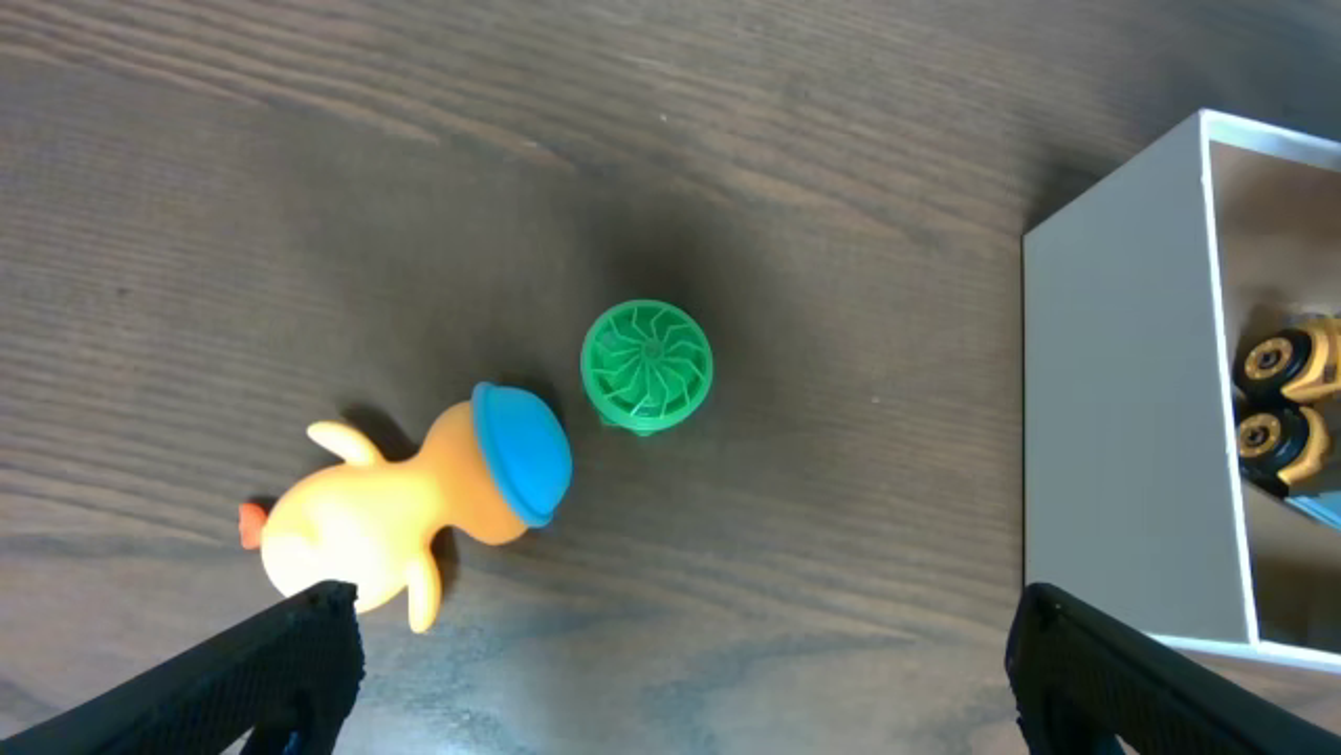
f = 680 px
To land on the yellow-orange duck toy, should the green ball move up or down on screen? down
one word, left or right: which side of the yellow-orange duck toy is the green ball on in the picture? right
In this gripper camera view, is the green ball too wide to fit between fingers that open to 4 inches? Nope.
